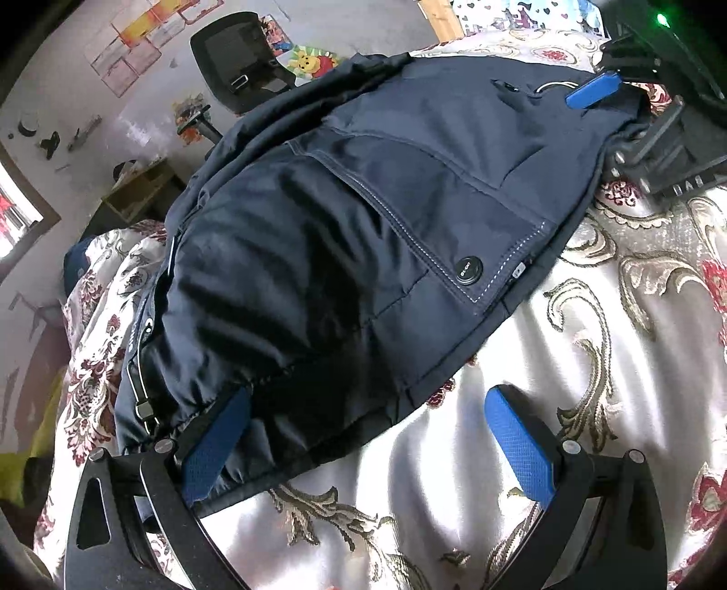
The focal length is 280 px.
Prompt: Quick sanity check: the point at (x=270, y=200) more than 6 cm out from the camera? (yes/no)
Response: yes

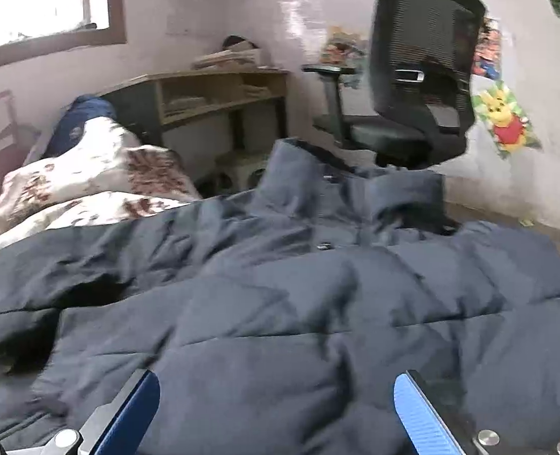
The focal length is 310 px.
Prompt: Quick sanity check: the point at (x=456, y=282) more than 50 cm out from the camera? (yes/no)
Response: no

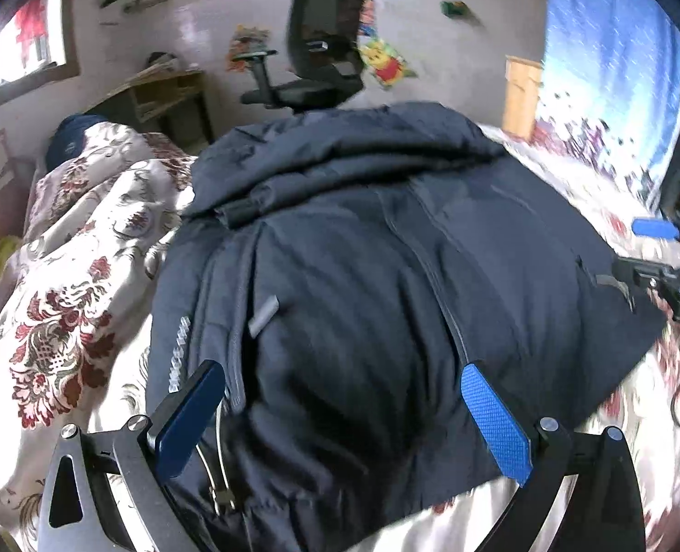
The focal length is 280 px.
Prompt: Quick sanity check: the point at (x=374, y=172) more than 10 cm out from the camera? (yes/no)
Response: yes

